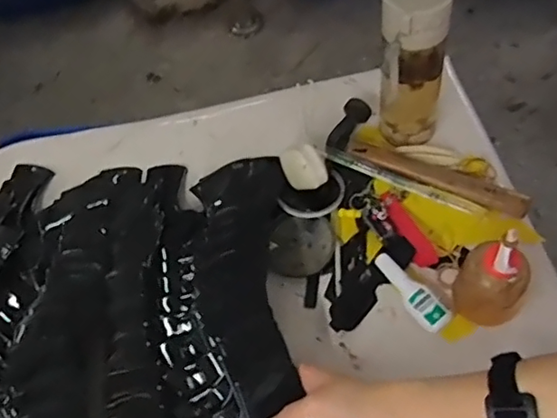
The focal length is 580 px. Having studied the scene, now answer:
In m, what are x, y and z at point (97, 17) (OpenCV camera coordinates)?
(-0.580, -0.613, 1.813)

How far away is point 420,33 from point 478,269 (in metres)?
0.229

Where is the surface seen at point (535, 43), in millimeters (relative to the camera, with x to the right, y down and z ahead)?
(711, -458, 1584)

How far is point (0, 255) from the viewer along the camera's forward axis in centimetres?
65.2

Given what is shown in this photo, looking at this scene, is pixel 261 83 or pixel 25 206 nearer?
pixel 25 206

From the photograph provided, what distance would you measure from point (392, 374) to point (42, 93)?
4.940ft

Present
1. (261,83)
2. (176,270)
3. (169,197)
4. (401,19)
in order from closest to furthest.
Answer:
(401,19) < (176,270) < (169,197) < (261,83)

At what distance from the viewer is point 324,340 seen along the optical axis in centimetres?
60.2

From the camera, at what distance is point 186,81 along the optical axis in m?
1.693

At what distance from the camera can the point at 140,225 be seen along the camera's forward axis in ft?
2.158

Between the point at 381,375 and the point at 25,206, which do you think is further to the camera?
the point at 25,206

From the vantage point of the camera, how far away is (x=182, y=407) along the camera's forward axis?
52.8 centimetres

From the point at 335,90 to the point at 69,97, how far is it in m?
1.219

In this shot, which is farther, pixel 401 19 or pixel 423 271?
pixel 423 271

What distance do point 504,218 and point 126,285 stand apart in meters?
0.412

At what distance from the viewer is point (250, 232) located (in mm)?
610

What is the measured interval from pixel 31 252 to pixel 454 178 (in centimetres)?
48.9

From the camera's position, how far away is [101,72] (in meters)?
1.741

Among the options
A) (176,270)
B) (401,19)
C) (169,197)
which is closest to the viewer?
(401,19)

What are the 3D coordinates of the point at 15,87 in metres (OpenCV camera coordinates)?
(-0.796, -0.370, 1.724)

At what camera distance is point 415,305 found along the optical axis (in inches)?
23.27

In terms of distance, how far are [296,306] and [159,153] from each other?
27.8cm

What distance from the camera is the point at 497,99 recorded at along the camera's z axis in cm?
147.3
